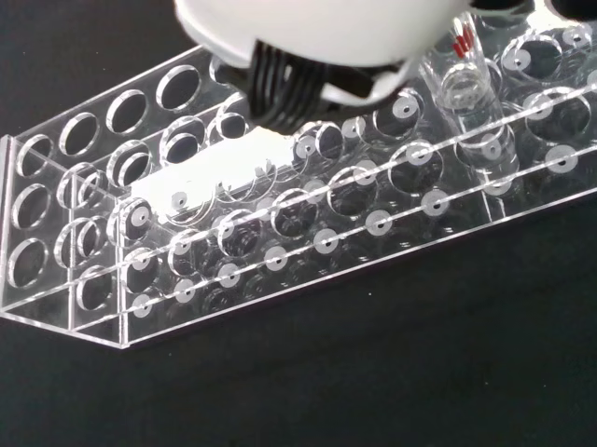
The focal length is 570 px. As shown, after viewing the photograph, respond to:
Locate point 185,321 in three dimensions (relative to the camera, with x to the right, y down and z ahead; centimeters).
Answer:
(-5.2, 4.4, 25.8)

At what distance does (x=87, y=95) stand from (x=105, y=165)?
13.8 cm

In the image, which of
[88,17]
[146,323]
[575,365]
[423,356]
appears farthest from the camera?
[88,17]

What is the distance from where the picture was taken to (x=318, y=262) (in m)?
0.241

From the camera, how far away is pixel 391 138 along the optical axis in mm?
212

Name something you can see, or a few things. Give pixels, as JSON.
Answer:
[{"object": "tube", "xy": [468, 103]}]

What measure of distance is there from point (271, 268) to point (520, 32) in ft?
0.436

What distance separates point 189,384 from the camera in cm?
24.7

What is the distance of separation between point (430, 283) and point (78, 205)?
149mm

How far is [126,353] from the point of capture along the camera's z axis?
0.878ft

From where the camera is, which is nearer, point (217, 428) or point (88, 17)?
point (217, 428)

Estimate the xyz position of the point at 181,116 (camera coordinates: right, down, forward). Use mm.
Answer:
(-46, -41, 219)

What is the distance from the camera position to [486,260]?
0.213m

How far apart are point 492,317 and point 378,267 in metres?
0.047

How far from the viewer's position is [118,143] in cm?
23.0

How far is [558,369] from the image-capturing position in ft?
0.626

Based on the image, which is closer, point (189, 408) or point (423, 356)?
point (423, 356)

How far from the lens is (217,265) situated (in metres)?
0.254
